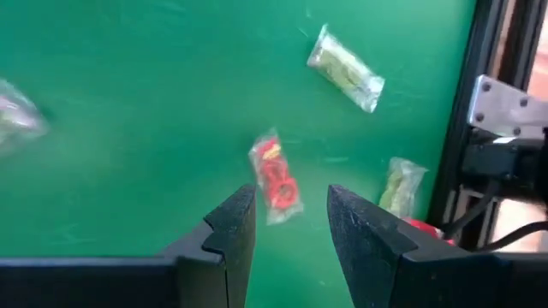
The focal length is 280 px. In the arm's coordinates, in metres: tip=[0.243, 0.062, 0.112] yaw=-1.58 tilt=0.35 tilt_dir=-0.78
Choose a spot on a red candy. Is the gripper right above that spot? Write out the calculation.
Red candy: at (274, 178)
Going straight down, the gripper lands at: (248, 159)
Offset right in the image: about 0.020 m
Offset up in the image: about -0.016 m
Image right, in the arm's axes = (cos(yaw), sin(yaw)) = (cos(-1.58), sin(-1.58)) = (-0.009, -1.000)
Image up, in the arm's axes = (-sin(yaw), cos(yaw)) = (1.000, -0.009)
Move = offset right * image right + offset up * image up = 0.020 * (-0.009, -1.000) + (-0.016) * (1.000, -0.009) = (-0.016, -0.020) m
New position = tip + move = (0.243, 0.062) + (-0.016, -0.020) = (0.227, 0.042) m
Length of the move = sqrt((-0.016)^2 + (-0.020)^2) = 0.026 m
Lined up (within 0.02 m)? 0.026 >= 0.02, so no
